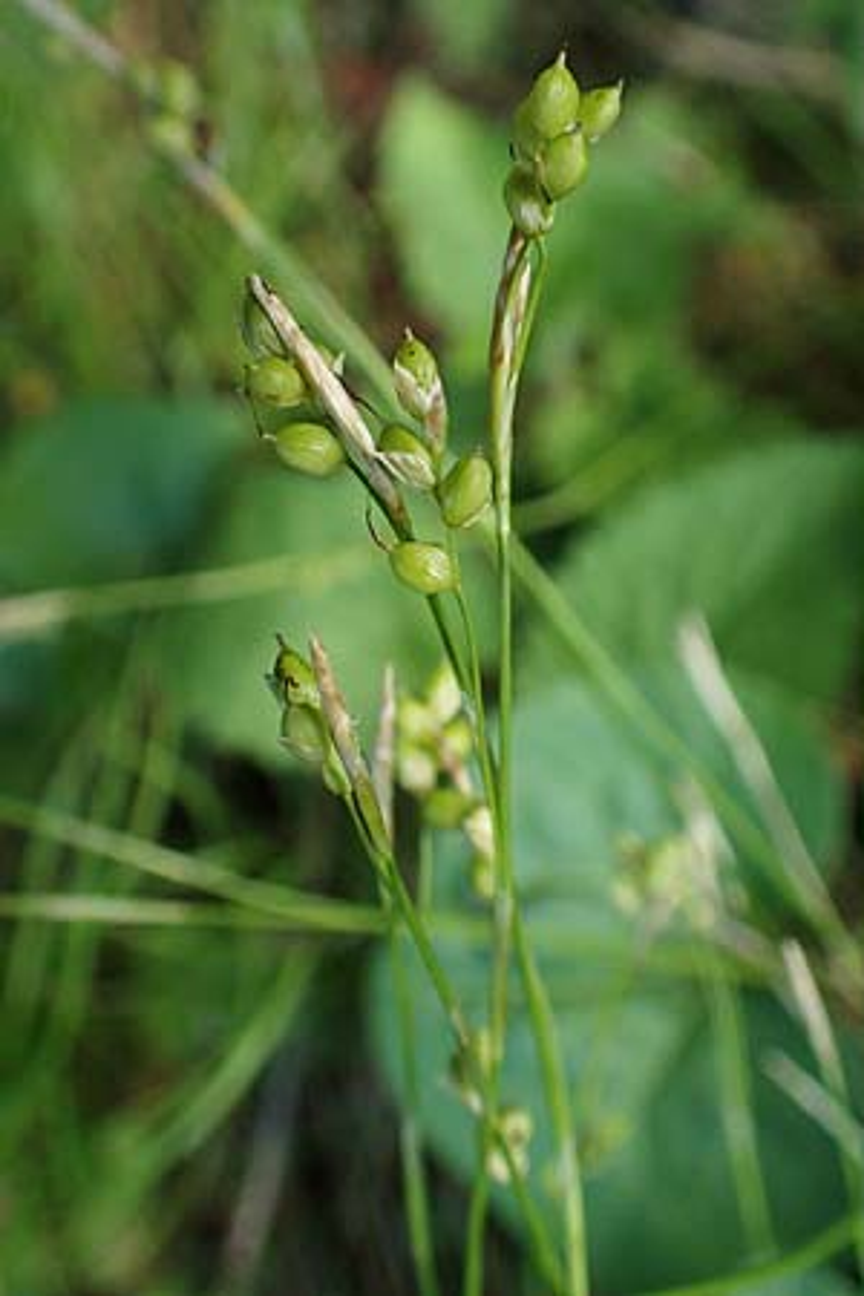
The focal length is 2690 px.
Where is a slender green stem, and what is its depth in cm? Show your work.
Location: (738, 1110)
Edge pixels: (709, 946), (761, 1257)
Span in pixels = √((761 − 709)² + (1257 − 946)²) = 315 px
Real span ≈ 2.4 cm
Depth = focal length × real span ÷ span in pixels = 2690 × 2.4 ÷ 315 = 20.5 cm
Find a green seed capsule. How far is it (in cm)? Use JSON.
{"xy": [416, 375], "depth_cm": 13.1}
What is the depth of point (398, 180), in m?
0.27
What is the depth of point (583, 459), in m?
0.25
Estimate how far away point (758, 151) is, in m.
0.27
